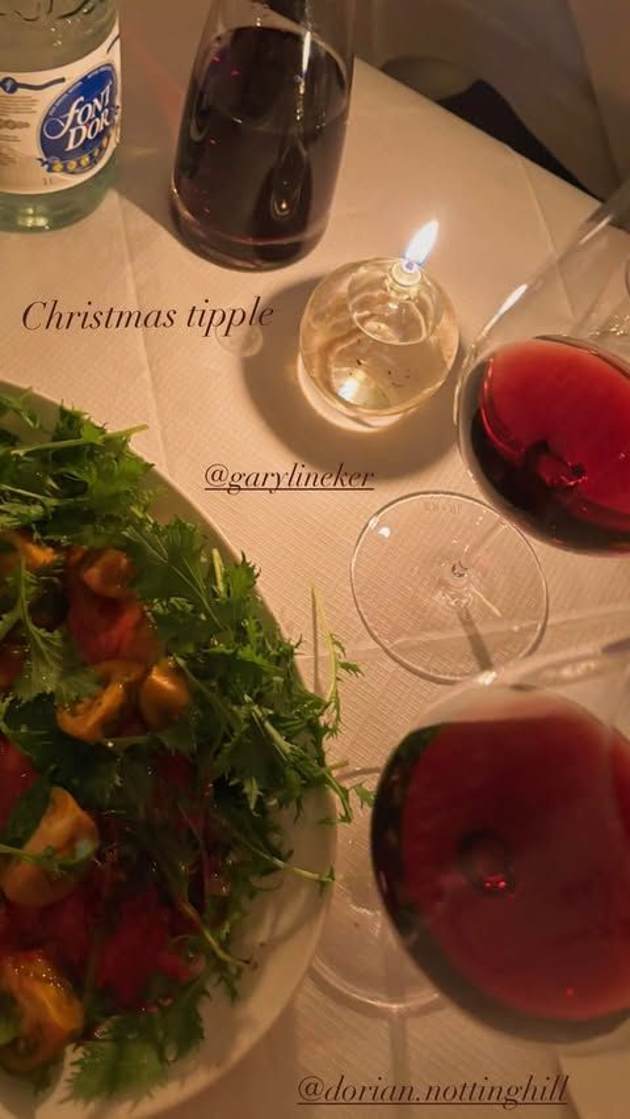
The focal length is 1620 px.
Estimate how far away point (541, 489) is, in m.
0.564
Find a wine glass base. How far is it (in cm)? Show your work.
Position in the image: (365, 932)
Edges: (341, 777), (381, 1010)
Size in the image = √((381 − 341)² + (1010 − 777)²) = 236 px
True size ≈ 8.4 cm
Distance from the camera = focal length × true size ÷ size in the image = 1620 × 8.4 ÷ 236 = 57.7 cm
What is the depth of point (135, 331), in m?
0.684
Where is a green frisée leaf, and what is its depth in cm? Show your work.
Position in the image: (139, 1048)
Edges: (72, 1094), (206, 983)
Size in the image = √((206 − 72)² + (1094 − 983)²) = 174 px
True size ≈ 5.5 cm
Distance from the camera = focal length × true size ÷ size in the image = 1620 × 5.5 ÷ 174 = 51.2 cm
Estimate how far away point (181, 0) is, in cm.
78.2
